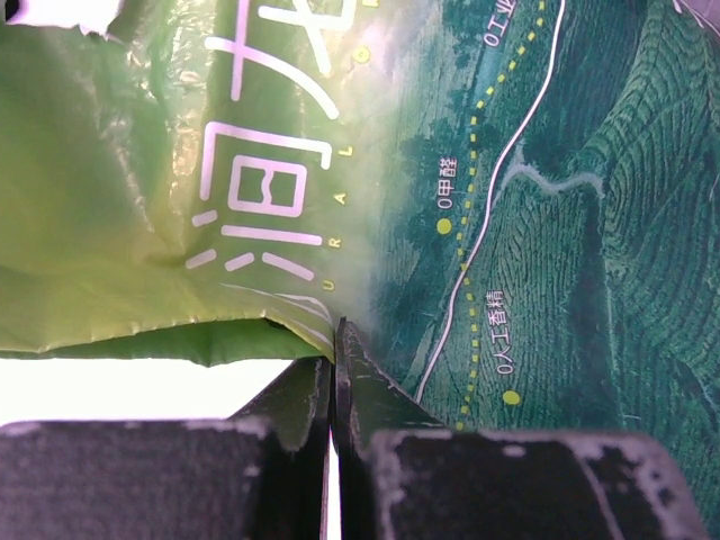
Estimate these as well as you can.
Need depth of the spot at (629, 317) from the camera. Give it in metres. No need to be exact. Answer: 0.14 metres
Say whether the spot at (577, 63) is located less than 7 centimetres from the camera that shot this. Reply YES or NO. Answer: NO
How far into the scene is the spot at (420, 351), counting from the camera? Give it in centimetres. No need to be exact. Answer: 14 centimetres
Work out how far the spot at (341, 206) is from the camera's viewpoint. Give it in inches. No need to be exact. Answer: 6 inches
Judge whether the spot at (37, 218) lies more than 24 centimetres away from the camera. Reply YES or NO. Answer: NO
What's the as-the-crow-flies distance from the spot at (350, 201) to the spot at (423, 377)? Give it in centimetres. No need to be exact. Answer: 6 centimetres
